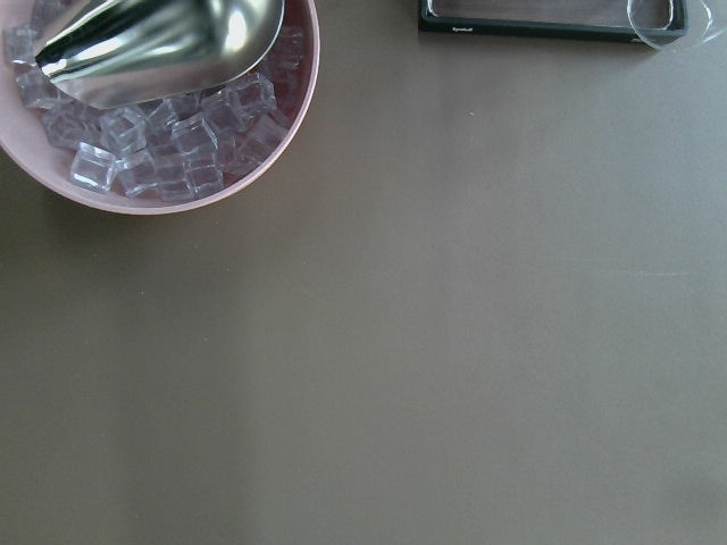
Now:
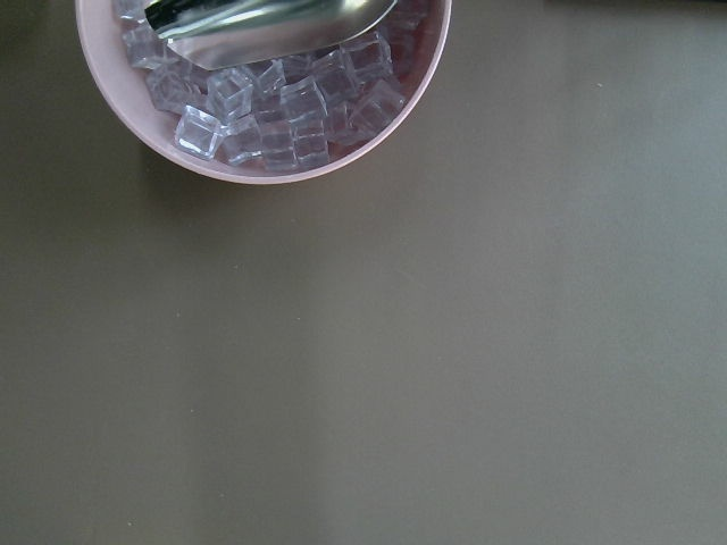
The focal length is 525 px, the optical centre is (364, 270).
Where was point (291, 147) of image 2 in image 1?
[184, 178]
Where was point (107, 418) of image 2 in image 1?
[16, 451]
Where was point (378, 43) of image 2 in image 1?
[259, 83]
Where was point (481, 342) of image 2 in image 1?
[379, 351]
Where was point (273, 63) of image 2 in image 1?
[163, 101]
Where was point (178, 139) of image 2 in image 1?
[74, 174]
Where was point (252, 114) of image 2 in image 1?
[147, 148]
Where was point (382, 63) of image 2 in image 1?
[264, 100]
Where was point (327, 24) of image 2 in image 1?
[211, 66]
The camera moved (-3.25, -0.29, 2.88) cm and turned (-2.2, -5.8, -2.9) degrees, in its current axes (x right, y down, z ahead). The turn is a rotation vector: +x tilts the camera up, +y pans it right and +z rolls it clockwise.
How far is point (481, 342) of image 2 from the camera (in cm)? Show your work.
In image 1: (379, 351)
Lens distortion: small
With the camera's turn undone = (379, 351) rotated by (2.2, 5.8, 2.9) degrees = (429, 333)
Parallax in x = 429 − 481 = -52 px
Pixels from centre = 429 − 364 = 65 px
Depth = (focal length × move right − pixels from centre × move ahead) ÷ parallax = (525 × (-3.25) − 65 × 2.88) ÷ (-52) = (-1706.25 − 187.2) ÷ (-52) = -1893.45 ÷ (-52) = 36.4 cm
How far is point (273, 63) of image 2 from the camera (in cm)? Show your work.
In image 1: (163, 101)
Lens distortion: small
With the camera's turn undone = (163, 101) rotated by (2.2, 5.8, 2.9) degrees = (229, 76)
Parallax in x = 229 − 273 = -44 px
Pixels from centre = 229 − 364 = -135 px
Depth = (focal length × move right − pixels from centre × move ahead) ÷ parallax = (525 × (-3.25) − (-135) × 2.88) ÷ (-44) = (-1706.25 − (-388.8)) ÷ (-44) = -1317.45 ÷ (-44) = 29.9 cm
